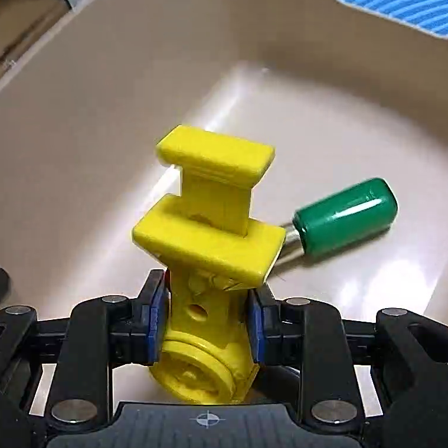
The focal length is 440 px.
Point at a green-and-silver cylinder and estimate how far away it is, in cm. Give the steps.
Position in the image: (346, 215)
Edges: (328, 195), (349, 246)
Size in the image = sqrt((349 - 328)**2 + (246 - 195)**2) = 55 px
True size ~ 2.7 cm
Distance = focal length * true size / size in the image = 440 * 2.7 / 55 = 21.6 cm
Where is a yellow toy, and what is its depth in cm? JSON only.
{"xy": [210, 239], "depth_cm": 11.5}
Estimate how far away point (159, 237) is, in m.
0.116
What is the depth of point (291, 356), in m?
0.096
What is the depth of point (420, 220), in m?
0.215
